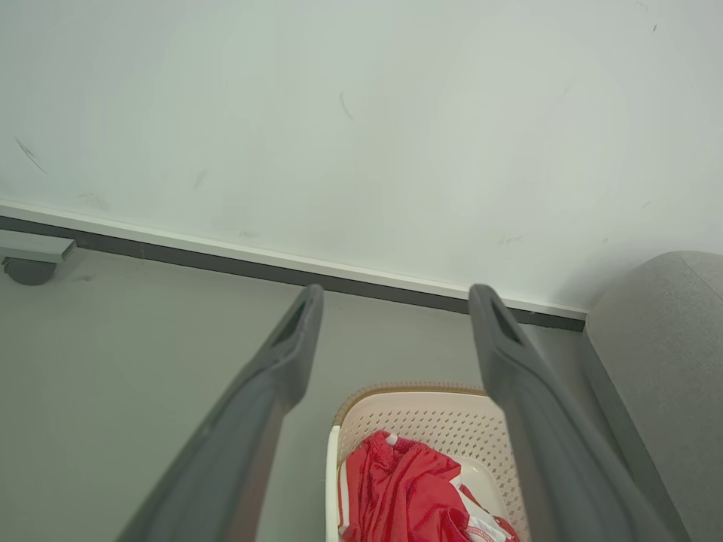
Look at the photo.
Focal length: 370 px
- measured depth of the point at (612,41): 472 mm
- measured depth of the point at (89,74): 501 mm
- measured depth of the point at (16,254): 559 mm
